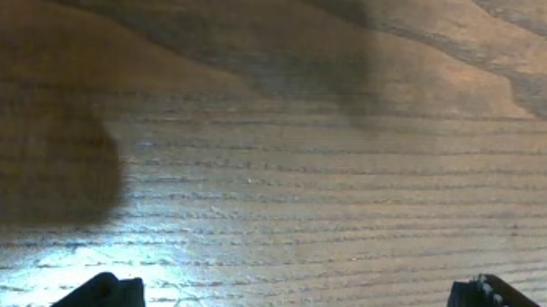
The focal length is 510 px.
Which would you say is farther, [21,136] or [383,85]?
[383,85]

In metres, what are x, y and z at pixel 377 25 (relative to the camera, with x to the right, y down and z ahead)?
(0.026, -0.032, 0.124)

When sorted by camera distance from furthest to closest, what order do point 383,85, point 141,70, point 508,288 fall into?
point 383,85 → point 141,70 → point 508,288

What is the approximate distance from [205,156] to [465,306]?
62mm

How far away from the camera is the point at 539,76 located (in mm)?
148

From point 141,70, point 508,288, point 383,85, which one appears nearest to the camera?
point 508,288

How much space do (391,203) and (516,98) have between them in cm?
5.0

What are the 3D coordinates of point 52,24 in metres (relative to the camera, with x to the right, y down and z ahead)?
(-0.042, -0.025, 0.098)

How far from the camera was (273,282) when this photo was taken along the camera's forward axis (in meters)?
0.13

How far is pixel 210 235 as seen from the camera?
0.12 meters

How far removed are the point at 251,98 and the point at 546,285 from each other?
0.13m

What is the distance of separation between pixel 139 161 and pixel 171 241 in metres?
0.02

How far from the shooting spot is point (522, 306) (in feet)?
0.26

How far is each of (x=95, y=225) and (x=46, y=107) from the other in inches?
1.07

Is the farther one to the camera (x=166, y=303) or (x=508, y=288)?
(x=166, y=303)

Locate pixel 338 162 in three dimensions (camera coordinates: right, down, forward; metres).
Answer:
(0.017, 0.002, 0.130)

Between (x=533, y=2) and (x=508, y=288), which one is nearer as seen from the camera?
(x=508, y=288)

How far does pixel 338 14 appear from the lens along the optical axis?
0.390ft

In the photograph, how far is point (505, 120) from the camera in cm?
14.7

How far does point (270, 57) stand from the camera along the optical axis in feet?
0.38

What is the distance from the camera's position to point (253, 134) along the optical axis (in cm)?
12.0

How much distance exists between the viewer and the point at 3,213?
0.10 m

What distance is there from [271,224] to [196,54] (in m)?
0.05
